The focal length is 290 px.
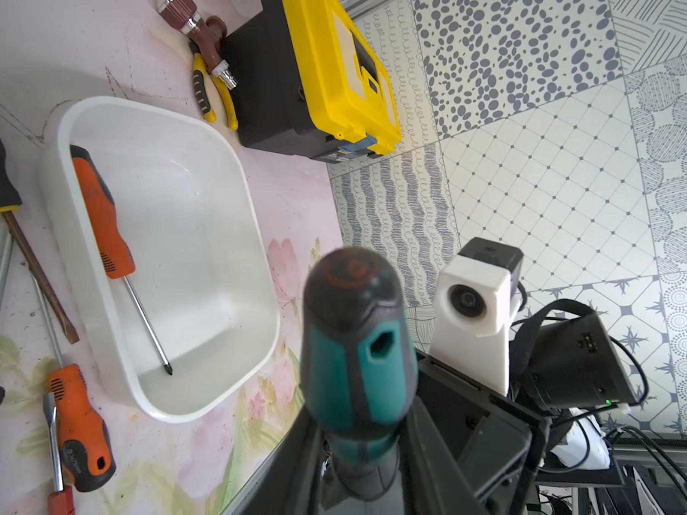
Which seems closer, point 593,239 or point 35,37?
point 35,37

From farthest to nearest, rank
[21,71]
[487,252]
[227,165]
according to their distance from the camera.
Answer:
1. [227,165]
2. [21,71]
3. [487,252]

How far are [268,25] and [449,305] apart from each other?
1.297 feet

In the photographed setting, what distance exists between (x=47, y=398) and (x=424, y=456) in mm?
272

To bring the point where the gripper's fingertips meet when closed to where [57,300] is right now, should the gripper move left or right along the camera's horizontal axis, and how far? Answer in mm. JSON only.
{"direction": "left", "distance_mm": 220}

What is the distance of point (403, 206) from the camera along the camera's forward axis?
705 millimetres

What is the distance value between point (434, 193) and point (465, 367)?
0.548m

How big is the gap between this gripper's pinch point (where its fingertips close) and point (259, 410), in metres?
0.341

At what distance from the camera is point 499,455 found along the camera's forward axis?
0.436ft

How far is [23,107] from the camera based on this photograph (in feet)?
0.768

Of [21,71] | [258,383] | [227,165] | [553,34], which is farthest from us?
[553,34]

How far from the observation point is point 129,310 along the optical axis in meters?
0.271

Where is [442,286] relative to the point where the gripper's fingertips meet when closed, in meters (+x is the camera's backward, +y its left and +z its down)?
(-0.062, -0.050, -0.033)

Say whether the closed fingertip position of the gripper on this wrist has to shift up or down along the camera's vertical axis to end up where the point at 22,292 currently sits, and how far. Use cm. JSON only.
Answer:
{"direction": "up", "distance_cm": 2.6}

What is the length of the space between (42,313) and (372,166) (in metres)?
0.633

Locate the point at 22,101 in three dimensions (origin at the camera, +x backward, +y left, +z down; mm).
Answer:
(-234, 245, -113)

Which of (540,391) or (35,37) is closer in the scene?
(540,391)

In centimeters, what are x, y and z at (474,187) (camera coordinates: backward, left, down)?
(-62.9, -29.5, -14.8)

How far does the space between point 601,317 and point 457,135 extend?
46.7 centimetres

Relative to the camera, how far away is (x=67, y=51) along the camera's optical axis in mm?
264

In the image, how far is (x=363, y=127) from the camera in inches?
18.11

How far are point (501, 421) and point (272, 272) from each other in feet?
1.202

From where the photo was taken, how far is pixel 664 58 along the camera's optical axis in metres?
0.467

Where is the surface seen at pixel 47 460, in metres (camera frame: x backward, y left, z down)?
(-0.218, 0.206, 0.133)

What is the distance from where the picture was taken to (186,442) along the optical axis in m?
0.301

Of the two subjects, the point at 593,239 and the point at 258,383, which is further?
the point at 593,239

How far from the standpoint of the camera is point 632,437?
55.4 centimetres
